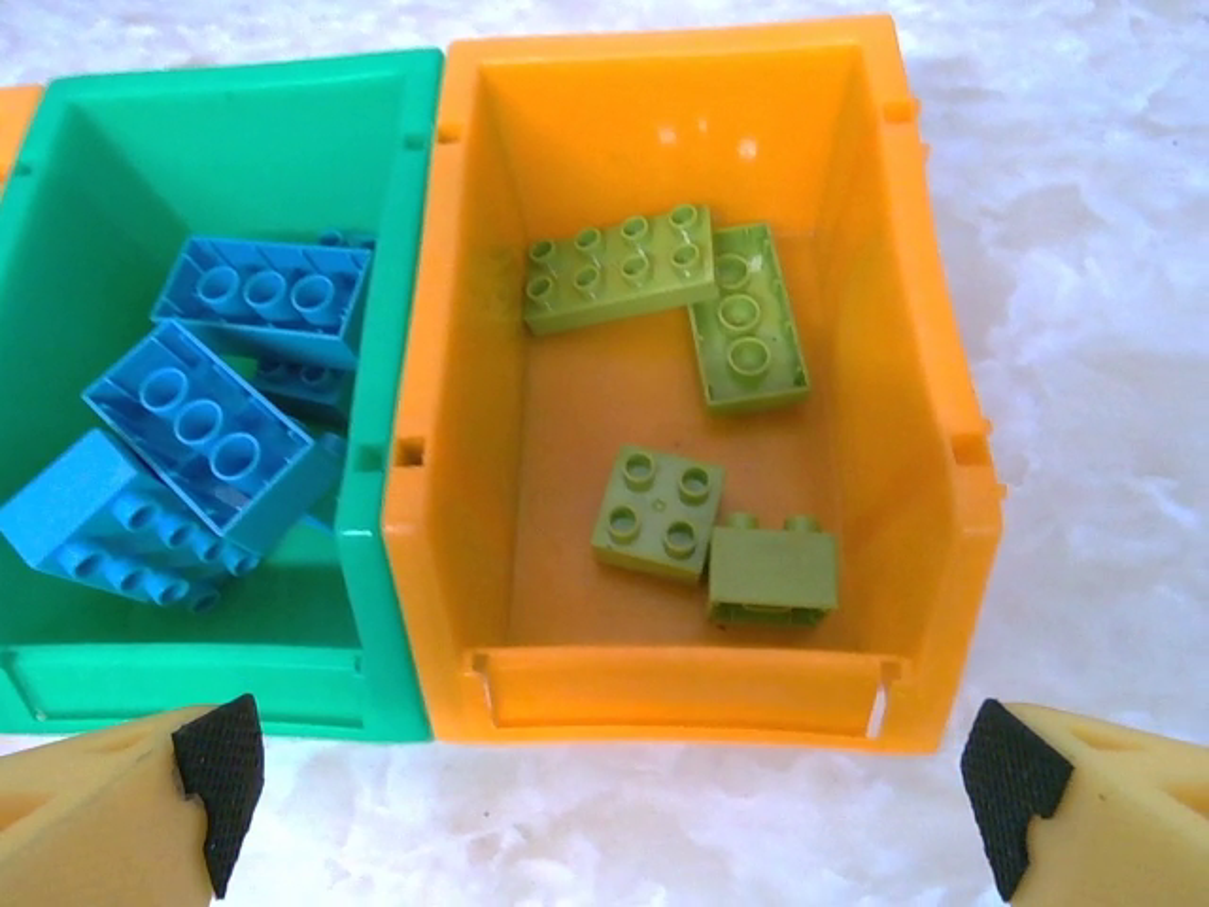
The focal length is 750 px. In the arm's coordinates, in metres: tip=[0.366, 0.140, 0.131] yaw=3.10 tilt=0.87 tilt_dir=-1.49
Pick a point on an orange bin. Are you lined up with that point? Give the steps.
Orange bin: pixel (779, 123)
Going straight down, the gripper lands at: (665, 764)
Error right in the picture ≈ 0.042 m
Error up in the picture ≈ 0.168 m
Picture right, in the arm's axes = (cos(yaw), sin(yaw)) = (cos(3.10), sin(3.10)) = (-0.999, 0.042)
Picture up, in the arm's axes = (-sin(yaw), cos(yaw)) = (-0.042, -0.999)
Move = error right × picture right + error up × picture up = 0.042 × (-0.999, 0.042) + 0.168 × (-0.042, -0.999) = (-0.049, -0.166) m
New position = tip + move = (0.366, 0.140) + (-0.049, -0.166) = (0.317, -0.026) m
Length of the move = √((-0.049)² + (-0.166)²) = 0.173 m
Lined up (within 0.02 m)? 0.173 ≥ 0.02, so no
